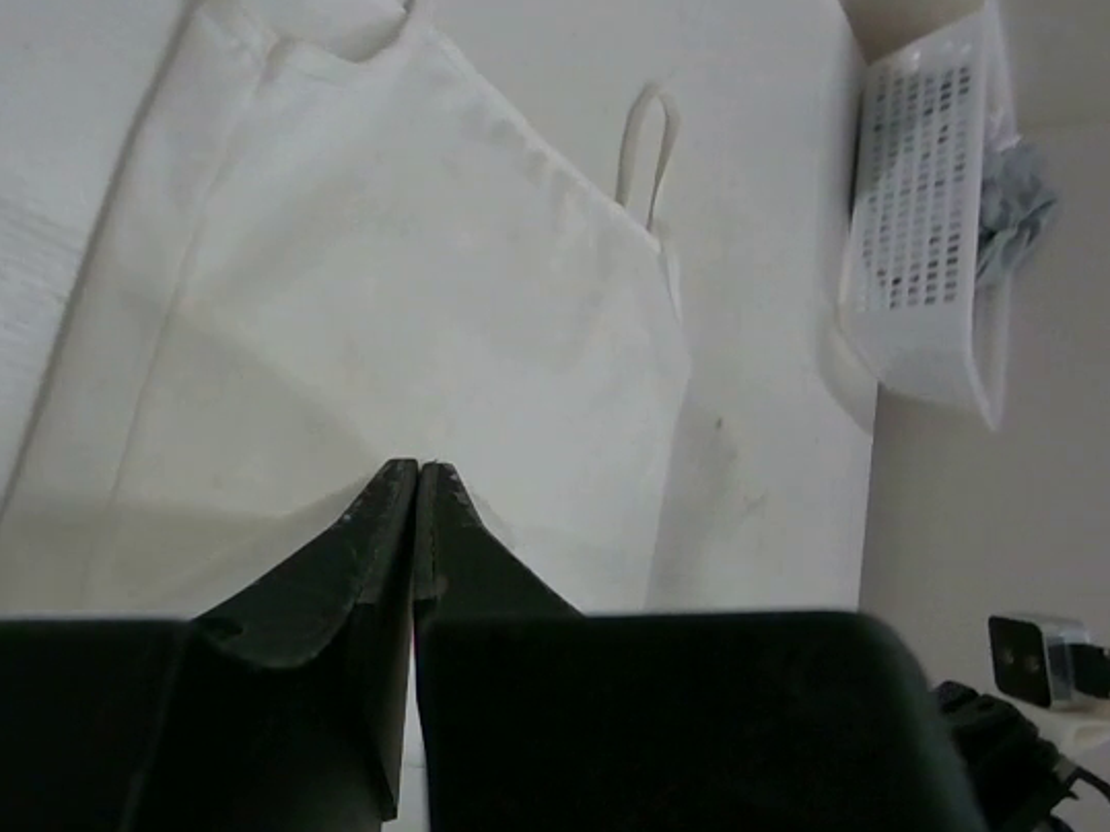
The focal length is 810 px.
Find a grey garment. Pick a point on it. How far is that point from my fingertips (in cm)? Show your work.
Where the fingertips would meet: at (416, 480), depth ≈ 14.9 cm
Grey garment: at (1018, 204), depth ≈ 80.5 cm
Forward = object depth - fingertip depth = 80.5 - 14.9 = 65.6 cm
Right of the fingertips ≈ 58.9 cm
Down from the fingertips ≈ -20.5 cm
Total distance = √(forward² + right² + down²) = √(65.6² + 58.9² + (-20.5)²) = 90.5 cm
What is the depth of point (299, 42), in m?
0.26
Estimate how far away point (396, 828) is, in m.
0.11
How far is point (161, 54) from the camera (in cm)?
22.4
